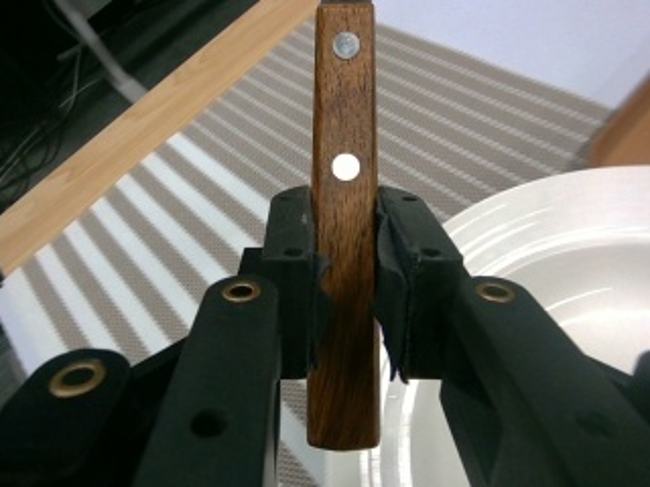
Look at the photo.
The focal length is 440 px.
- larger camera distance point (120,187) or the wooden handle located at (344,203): Point (120,187)
